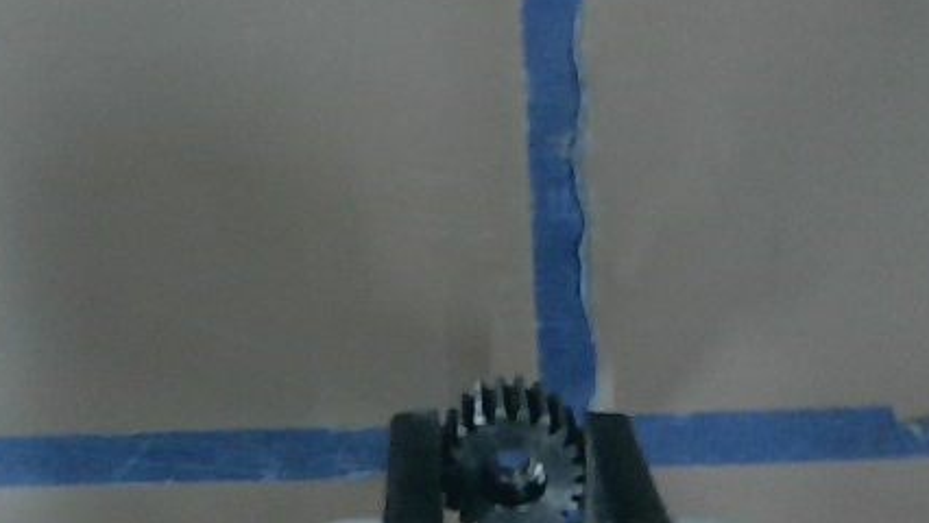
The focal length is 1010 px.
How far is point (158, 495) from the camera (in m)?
0.18
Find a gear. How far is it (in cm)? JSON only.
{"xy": [515, 445], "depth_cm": 14.7}
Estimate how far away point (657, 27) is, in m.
0.16
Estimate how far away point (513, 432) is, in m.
0.15
